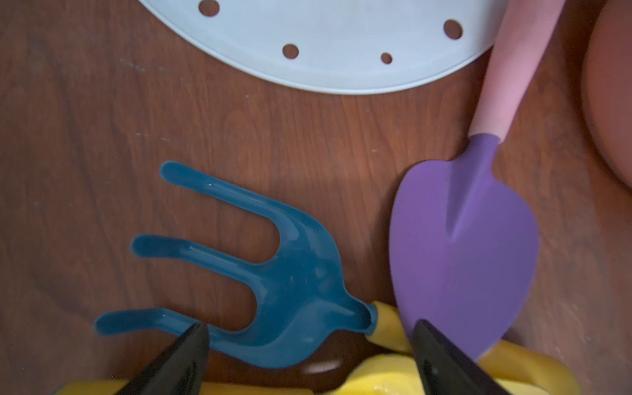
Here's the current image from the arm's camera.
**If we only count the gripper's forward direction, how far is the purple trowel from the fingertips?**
3.7 cm or so.

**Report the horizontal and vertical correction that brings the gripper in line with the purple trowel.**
Roughly 8.1 cm right and 2.5 cm up.

